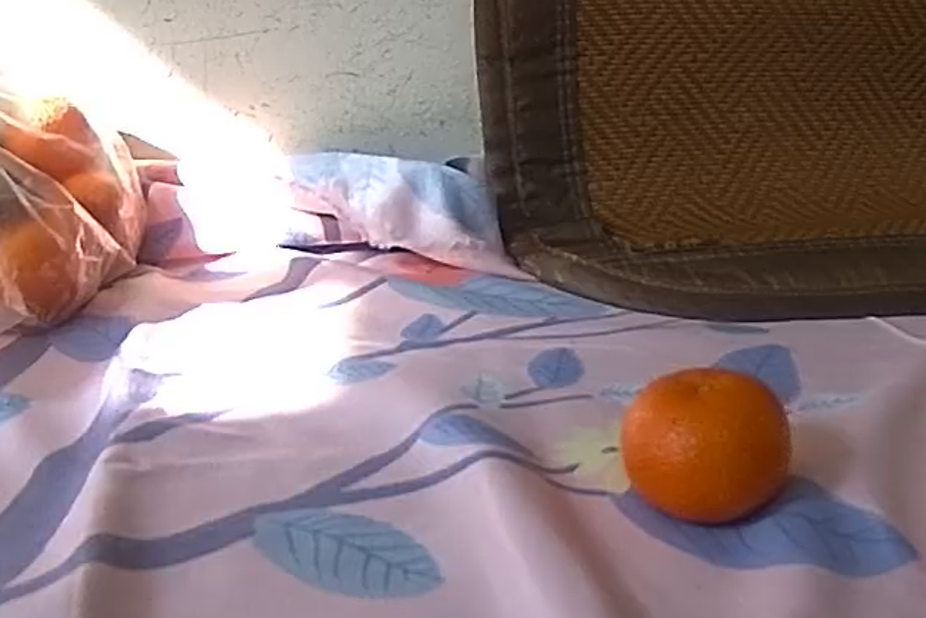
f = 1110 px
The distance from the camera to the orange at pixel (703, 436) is 236 millimeters.
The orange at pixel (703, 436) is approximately 38 millimeters in width.
